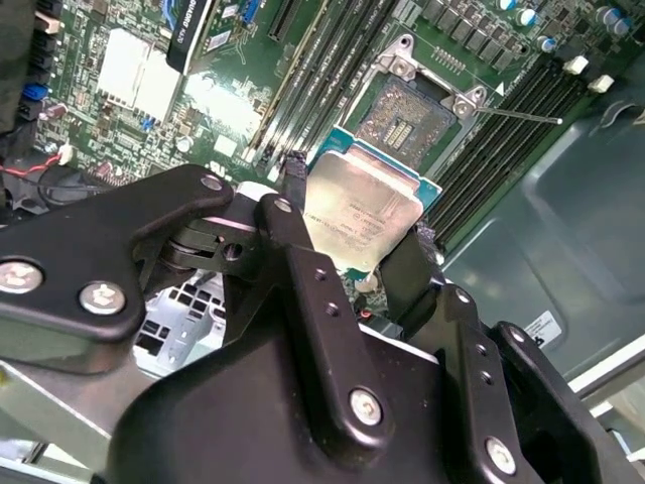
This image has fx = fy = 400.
<question>If I'm looking through this camera, how far away is the point at column 396, row 179, in mm? Roughly is fine.</question>
<answer>142 millimeters</answer>
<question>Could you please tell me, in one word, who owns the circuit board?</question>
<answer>Unknown.</answer>
<question>Which sits in front relative to the camera, the point at column 332, row 194 or the point at column 252, row 51?</question>
<answer>the point at column 332, row 194</answer>
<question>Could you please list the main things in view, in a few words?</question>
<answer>Gripper, processor, circuit board, socket, memory slots.</answer>
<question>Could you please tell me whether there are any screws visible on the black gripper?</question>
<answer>Yes, several silver screws are visible on the gripper.</answer>
<question>Distance from the point at column 396, row 179 to the cpu seen at column 369, row 197, in mm? Roughly is fine.</question>
<answer>12 millimeters</answer>
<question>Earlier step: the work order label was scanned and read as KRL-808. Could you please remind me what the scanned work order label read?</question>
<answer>The work order label read KRL-808.</answer>
<question>The cpu seen at column 369, row 197 — depth, in mm? Roughly is fine.</question>
<answer>140 millimeters</answer>
